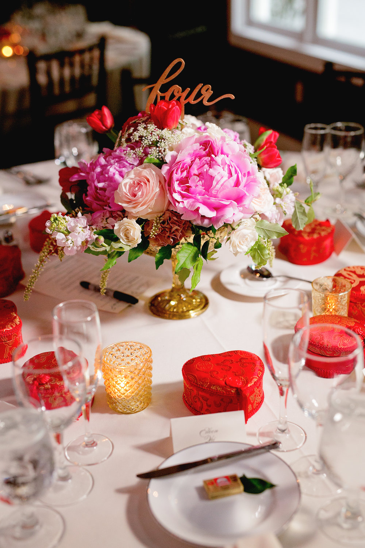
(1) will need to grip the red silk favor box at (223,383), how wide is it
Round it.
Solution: 10 cm
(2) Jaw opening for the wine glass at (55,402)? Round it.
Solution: 7 cm
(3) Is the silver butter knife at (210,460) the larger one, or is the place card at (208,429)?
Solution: The silver butter knife
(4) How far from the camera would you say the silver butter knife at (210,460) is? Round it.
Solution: 90 cm
